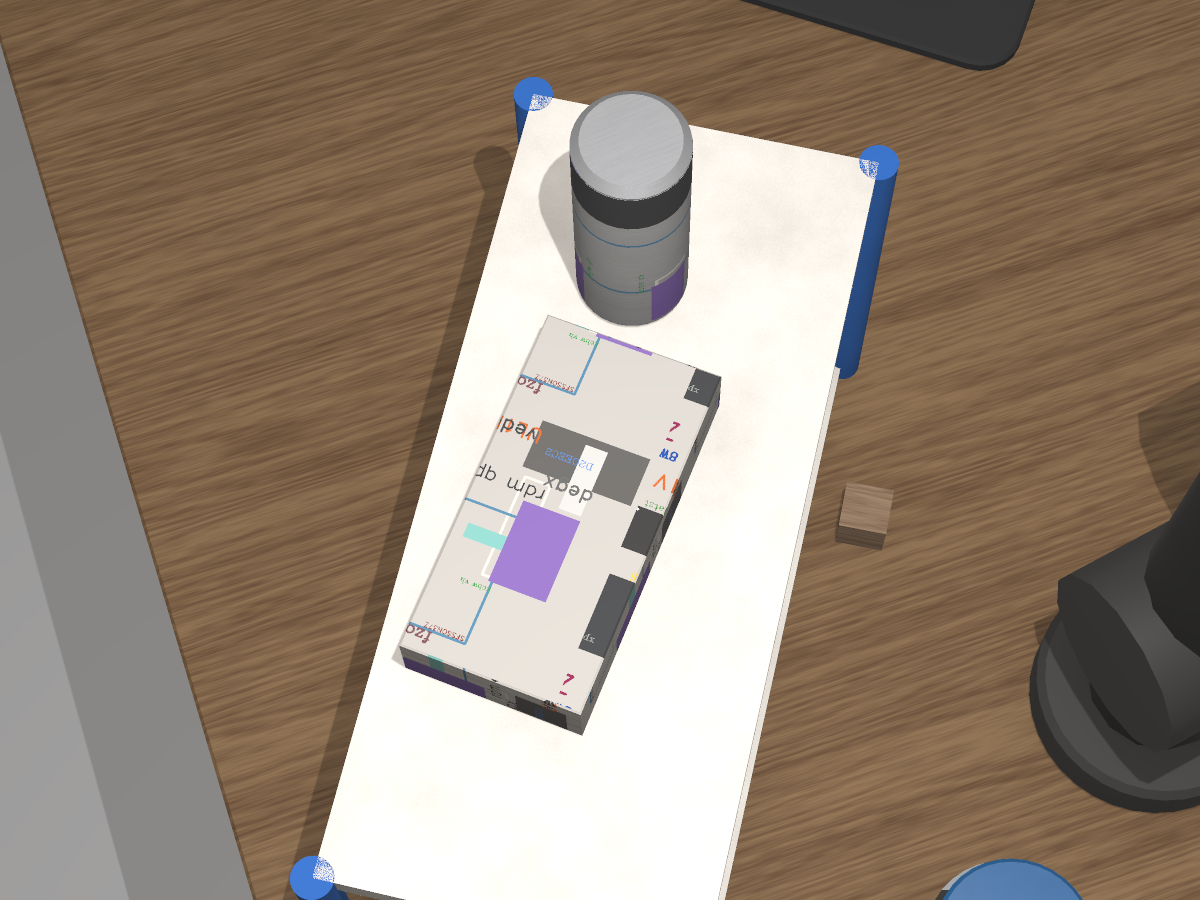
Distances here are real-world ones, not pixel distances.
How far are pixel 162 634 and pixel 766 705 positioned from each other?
1.08 meters

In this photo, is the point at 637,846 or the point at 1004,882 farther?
the point at 1004,882

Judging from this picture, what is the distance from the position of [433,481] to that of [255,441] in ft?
0.96

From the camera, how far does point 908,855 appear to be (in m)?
1.30

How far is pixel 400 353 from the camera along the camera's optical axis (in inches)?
55.77

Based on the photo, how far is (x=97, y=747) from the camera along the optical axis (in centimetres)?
223.5

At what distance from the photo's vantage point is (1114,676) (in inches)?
46.95

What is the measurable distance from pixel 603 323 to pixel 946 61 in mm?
421

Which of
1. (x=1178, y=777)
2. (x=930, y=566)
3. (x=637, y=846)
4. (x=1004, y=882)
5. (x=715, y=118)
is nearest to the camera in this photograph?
(x=637, y=846)

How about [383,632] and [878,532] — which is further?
[878,532]

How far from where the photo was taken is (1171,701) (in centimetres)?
114.4

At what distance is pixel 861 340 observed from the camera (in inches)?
53.75

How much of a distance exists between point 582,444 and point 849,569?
12.19 inches

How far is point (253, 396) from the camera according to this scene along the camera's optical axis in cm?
140.8

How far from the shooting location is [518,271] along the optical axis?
1170 mm

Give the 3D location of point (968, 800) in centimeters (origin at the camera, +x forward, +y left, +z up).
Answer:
(131.2, -19.8, -18.8)

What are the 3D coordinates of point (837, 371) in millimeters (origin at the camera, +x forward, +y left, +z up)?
(1393, -135, 45)
